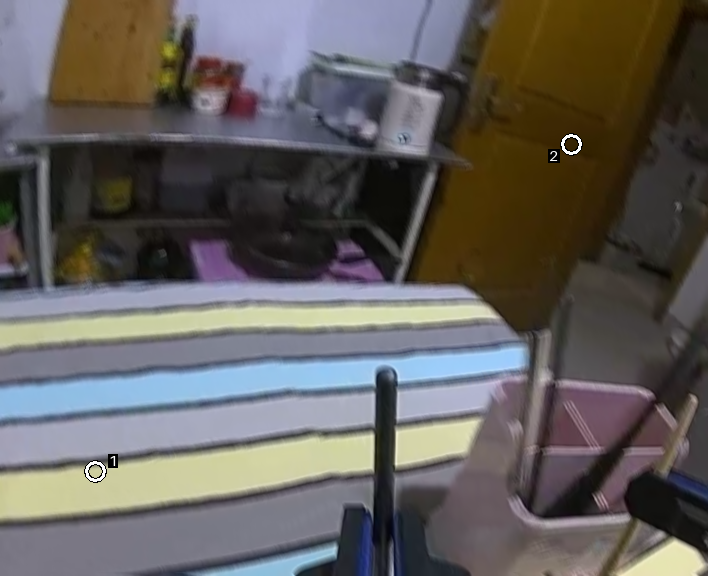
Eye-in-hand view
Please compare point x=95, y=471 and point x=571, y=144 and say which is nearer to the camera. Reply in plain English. point x=95, y=471
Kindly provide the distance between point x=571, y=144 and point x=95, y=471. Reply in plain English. Just about 1.80 meters.
